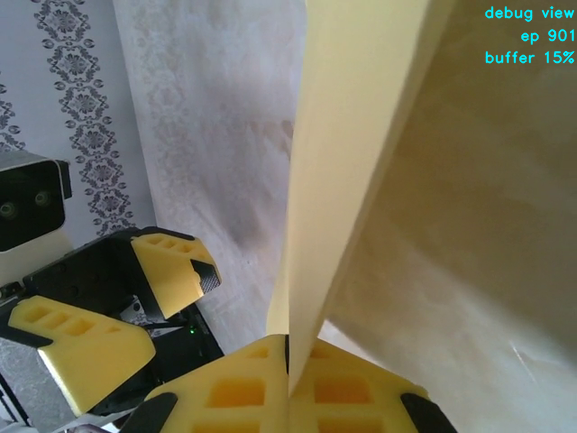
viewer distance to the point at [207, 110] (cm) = 25.6
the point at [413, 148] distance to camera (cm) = 10.3
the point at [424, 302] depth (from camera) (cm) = 11.4
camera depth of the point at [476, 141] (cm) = 8.6
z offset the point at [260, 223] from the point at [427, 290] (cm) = 10.9
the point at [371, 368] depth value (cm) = 7.2
